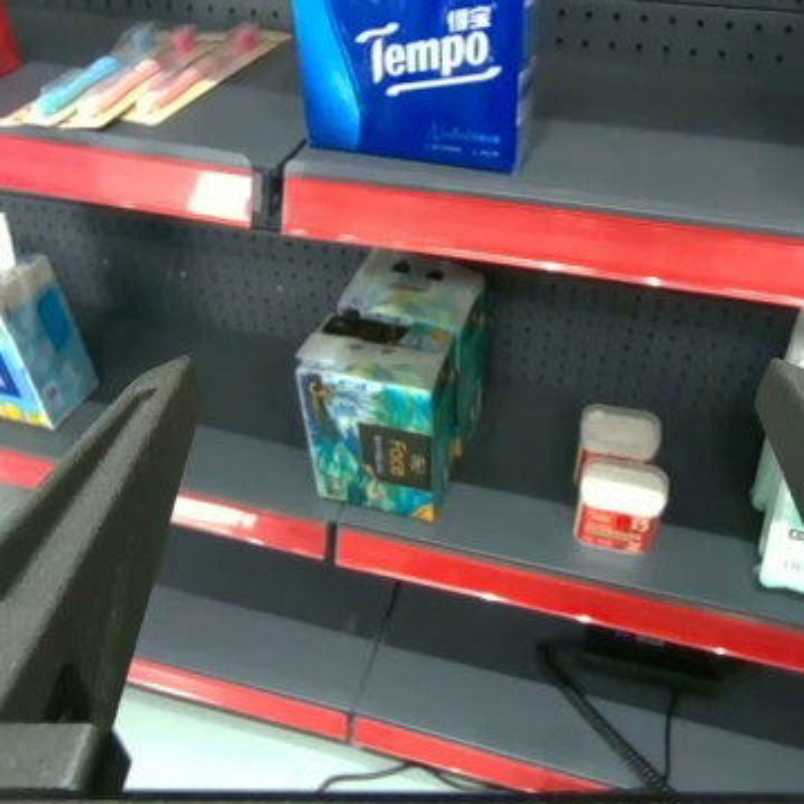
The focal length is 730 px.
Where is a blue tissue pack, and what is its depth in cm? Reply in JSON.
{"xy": [416, 65], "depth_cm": 47.4}
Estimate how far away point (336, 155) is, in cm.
52.2
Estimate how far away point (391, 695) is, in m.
0.96
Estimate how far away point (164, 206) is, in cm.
52.9
